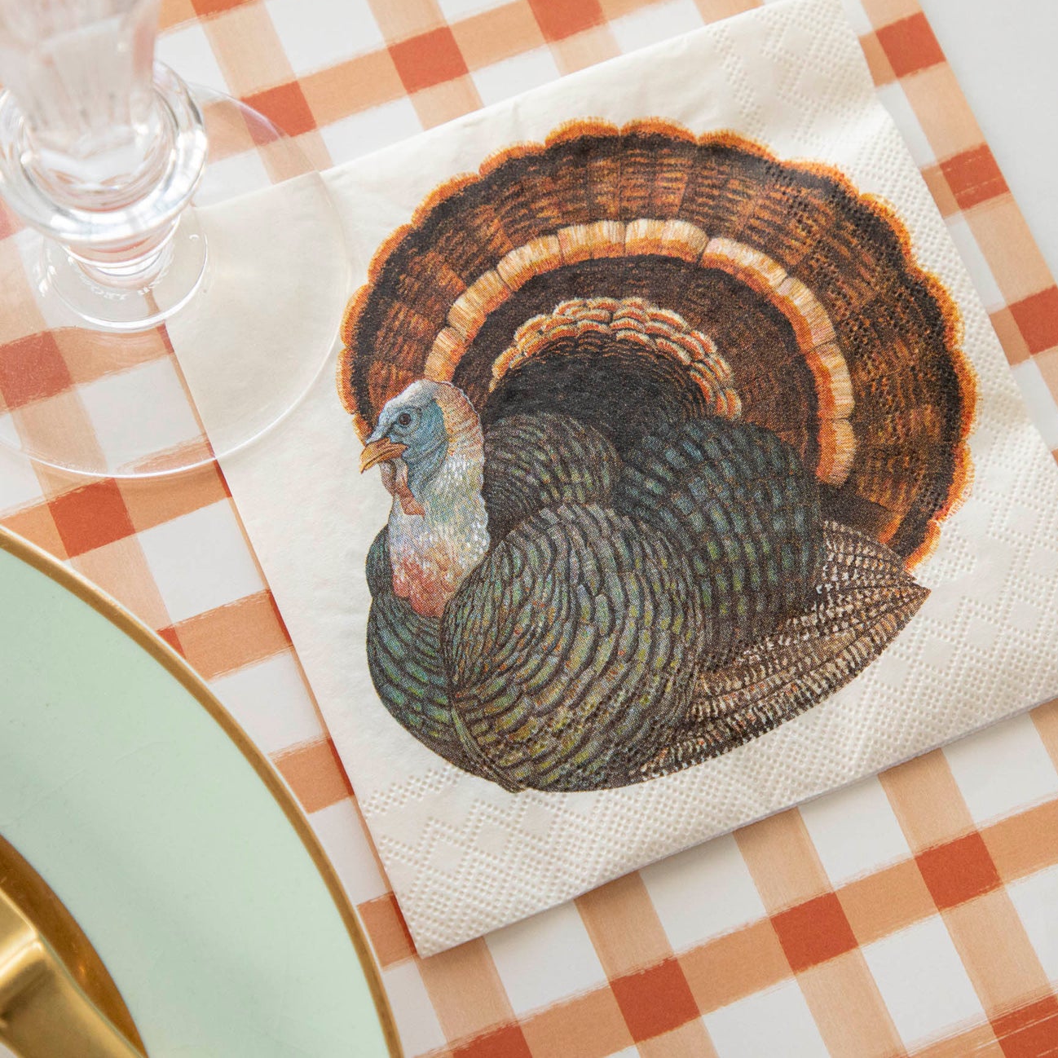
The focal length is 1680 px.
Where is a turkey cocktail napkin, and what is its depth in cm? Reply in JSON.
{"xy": [653, 478], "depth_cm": 28.2}
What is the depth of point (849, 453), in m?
0.285
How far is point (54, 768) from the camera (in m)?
0.201
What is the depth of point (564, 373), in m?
0.283
